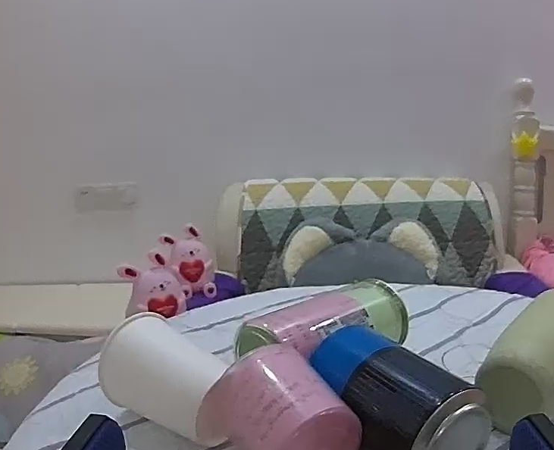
| foreground pick, the point at (399, 323) vs the point at (142, 184) | The point at (399, 323) |
| distance between the point at (68, 215) and the point at (142, 184) | 0.3 metres |
| the point at (70, 51) observed depth | 1.4 metres |
| the point at (67, 102) distance from viewpoint | 1.4 metres |
| depth to the point at (68, 215) | 1.5 metres |
